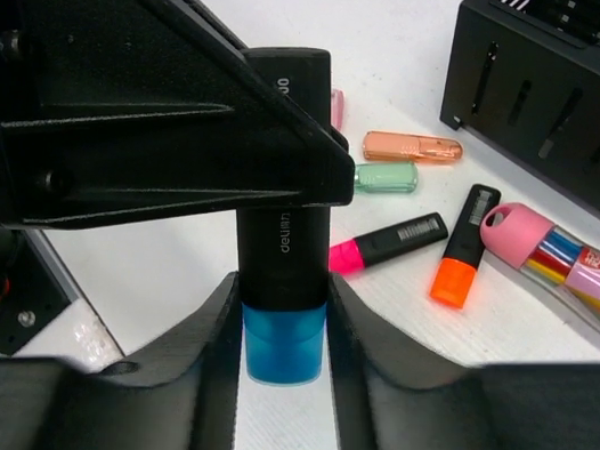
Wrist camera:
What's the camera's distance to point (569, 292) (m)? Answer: Maybe 0.308 metres.
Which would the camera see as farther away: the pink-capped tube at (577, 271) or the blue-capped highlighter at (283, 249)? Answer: It would be the pink-capped tube.
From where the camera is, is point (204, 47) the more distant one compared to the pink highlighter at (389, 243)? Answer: No
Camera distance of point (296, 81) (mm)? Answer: Close to 106 millimetres.
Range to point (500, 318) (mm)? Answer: That's 337 millimetres.
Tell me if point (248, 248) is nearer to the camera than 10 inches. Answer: Yes
